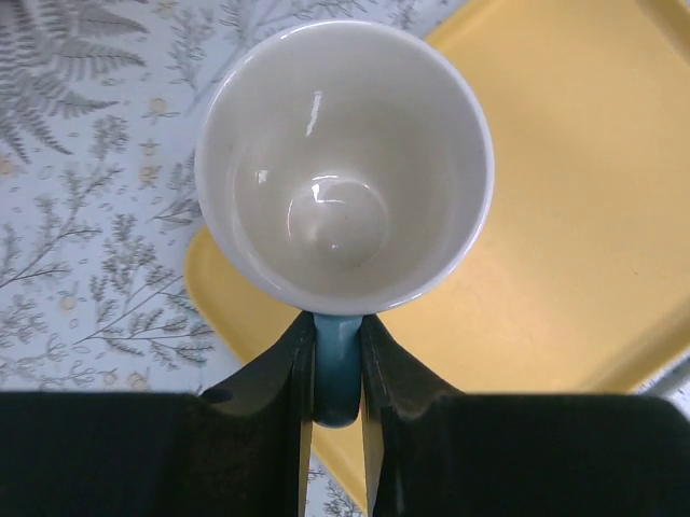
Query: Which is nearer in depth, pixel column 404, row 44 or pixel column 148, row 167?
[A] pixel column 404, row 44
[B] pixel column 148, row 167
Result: [A]
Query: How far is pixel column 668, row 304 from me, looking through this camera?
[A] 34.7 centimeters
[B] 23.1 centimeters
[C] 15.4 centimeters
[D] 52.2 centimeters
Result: [B]
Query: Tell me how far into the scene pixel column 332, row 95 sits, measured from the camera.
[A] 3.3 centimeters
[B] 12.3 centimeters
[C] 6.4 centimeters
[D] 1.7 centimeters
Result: [B]
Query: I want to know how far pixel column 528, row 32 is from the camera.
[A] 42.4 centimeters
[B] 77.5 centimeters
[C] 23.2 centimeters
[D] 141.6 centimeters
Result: [C]
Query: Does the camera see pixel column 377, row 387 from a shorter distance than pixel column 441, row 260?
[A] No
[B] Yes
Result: [B]
